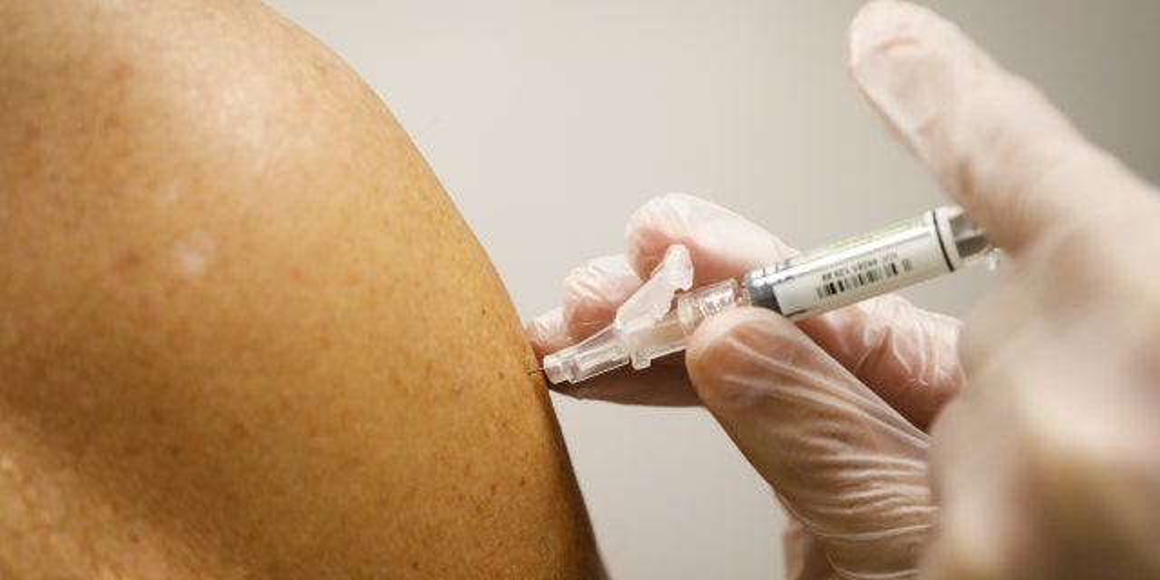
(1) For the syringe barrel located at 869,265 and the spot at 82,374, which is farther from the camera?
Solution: the syringe barrel located at 869,265
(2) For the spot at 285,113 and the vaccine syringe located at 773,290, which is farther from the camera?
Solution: the vaccine syringe located at 773,290
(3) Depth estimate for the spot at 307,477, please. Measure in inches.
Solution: 5.5 inches
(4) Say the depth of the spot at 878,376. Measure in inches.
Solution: 8.3 inches
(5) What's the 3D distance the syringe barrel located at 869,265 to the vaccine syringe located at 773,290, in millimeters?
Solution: 15 millimeters
